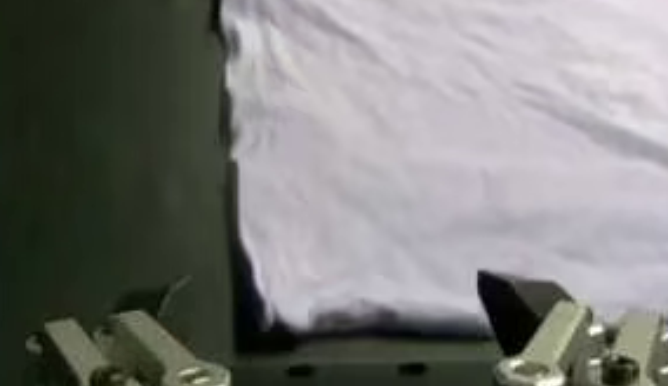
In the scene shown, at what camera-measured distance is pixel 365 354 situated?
297mm

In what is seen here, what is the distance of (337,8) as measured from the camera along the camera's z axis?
49.3 centimetres

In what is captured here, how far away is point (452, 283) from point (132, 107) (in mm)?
176

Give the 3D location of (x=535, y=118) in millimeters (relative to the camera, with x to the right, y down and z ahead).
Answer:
(114, -43, 443)

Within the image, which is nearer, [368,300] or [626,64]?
[368,300]

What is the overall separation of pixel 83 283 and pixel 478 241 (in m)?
0.17

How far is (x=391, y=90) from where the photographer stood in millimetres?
435

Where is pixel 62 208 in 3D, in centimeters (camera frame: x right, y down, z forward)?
(-11.3, 0.6, 31.9)

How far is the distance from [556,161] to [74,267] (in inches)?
9.91

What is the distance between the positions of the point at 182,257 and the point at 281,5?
0.732 ft

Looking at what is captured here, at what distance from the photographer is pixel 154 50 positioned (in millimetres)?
419

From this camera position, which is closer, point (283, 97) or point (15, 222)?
point (15, 222)

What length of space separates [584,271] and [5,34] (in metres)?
0.32

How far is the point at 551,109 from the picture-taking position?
456mm

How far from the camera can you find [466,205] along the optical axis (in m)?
0.37

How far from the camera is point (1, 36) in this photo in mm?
402

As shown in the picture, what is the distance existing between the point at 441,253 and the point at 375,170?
5.6cm

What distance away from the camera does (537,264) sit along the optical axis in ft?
1.15

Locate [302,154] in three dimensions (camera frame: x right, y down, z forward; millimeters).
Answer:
(-16, -19, 375)

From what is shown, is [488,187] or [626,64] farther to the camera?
[626,64]

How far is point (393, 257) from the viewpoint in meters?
0.33
